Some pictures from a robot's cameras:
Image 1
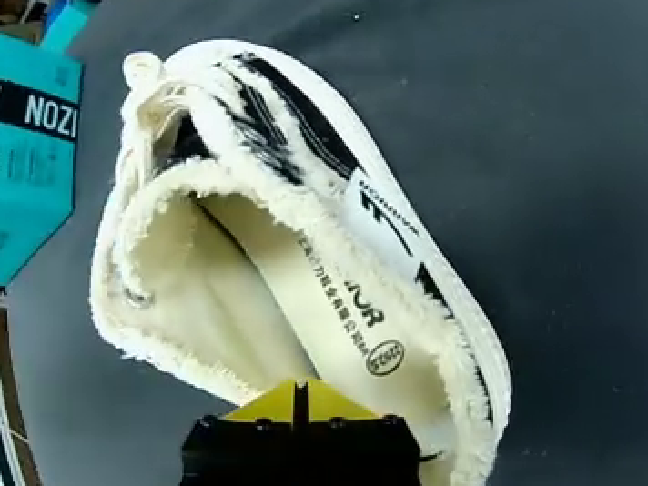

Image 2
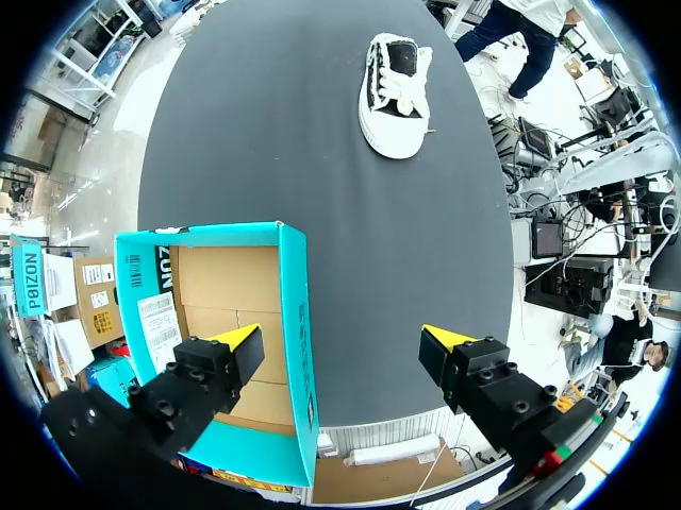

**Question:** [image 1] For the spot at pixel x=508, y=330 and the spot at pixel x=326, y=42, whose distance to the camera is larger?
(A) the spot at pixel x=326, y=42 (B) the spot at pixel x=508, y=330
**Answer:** (A) the spot at pixel x=326, y=42

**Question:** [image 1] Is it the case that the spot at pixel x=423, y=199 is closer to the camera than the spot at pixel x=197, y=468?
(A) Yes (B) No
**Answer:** (B) No

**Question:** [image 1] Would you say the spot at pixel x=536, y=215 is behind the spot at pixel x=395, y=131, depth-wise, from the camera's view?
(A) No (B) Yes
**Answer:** (A) No

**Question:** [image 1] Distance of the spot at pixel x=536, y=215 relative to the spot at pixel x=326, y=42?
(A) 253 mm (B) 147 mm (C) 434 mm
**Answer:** (B) 147 mm

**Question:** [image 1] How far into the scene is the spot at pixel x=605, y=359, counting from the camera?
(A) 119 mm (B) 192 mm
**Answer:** (A) 119 mm

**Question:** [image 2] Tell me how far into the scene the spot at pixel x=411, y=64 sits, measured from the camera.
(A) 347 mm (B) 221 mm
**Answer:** (B) 221 mm

